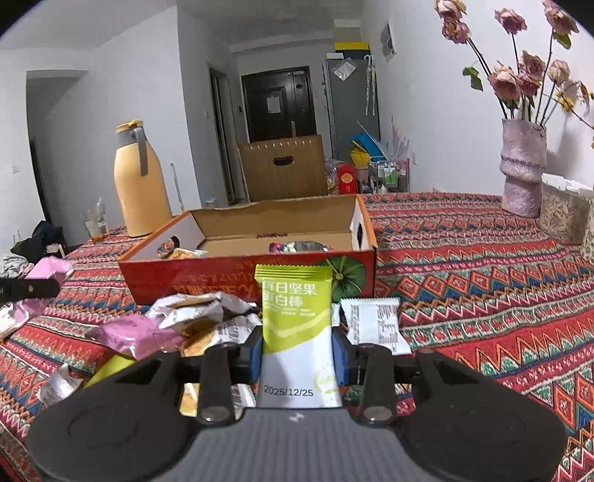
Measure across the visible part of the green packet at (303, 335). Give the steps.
Actual span ≈ 3.3 cm
Opposite edges: (262, 336), (330, 335)
Span in pixels = √((330 - 262)² + (336 - 335)²) = 68 px
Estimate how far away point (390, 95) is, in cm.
201.2
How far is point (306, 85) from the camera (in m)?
3.933
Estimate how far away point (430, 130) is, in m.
1.329
